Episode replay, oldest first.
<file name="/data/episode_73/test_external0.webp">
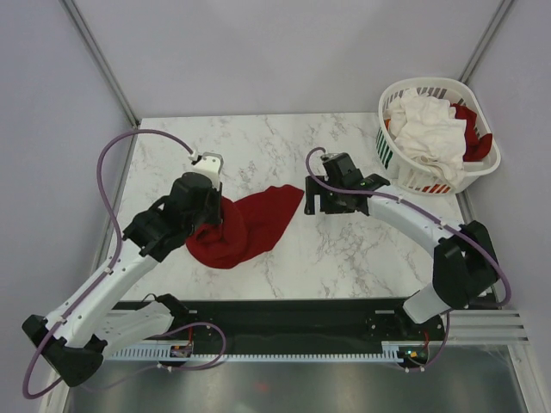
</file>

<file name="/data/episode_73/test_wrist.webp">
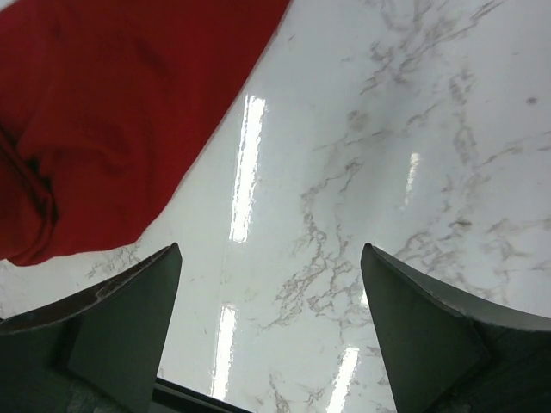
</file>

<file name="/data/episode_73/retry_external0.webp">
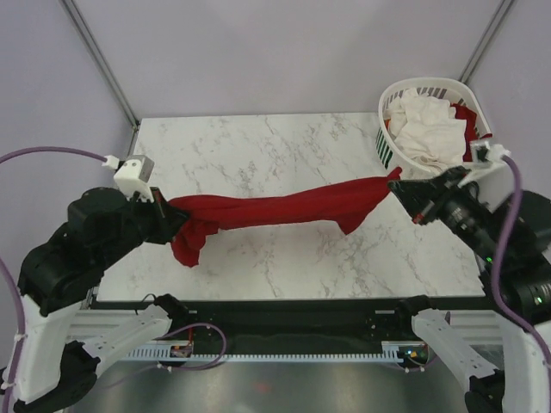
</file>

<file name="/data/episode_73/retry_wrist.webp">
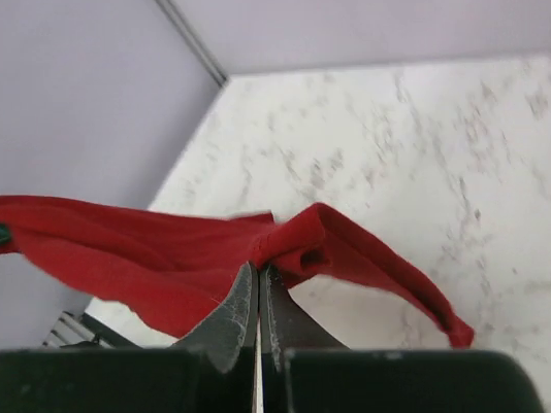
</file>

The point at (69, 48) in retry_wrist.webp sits 82.0cm from the camera.
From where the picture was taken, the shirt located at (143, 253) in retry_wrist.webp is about 35.7cm away.
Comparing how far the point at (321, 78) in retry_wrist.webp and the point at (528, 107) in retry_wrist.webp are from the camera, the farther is the point at (321, 78) in retry_wrist.webp.
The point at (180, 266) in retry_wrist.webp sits 35.3cm from the camera.
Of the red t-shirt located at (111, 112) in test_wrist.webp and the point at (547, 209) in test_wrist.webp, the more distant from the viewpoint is the red t-shirt located at (111, 112) in test_wrist.webp.
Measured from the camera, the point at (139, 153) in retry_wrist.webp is 98.9cm away.
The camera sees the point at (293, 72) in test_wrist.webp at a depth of 21.9cm.
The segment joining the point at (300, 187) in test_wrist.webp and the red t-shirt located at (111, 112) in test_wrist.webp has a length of 15.0cm.
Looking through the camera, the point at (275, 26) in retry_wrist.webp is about 88.7cm away.
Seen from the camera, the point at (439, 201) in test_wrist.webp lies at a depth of 21.9cm.
